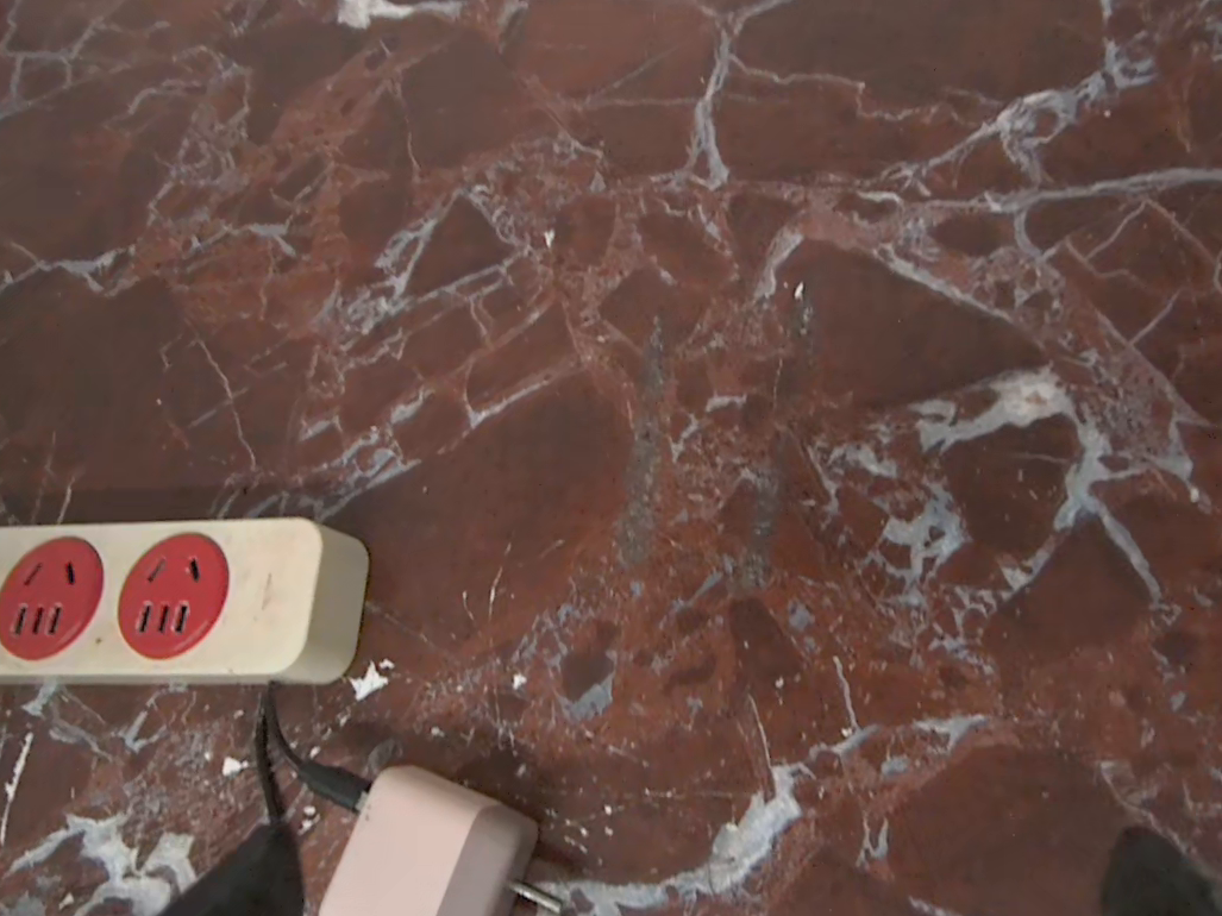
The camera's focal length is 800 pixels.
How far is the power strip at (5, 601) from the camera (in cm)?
25.1
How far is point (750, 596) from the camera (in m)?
0.26
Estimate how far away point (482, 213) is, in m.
0.33
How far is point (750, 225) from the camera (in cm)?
31.2
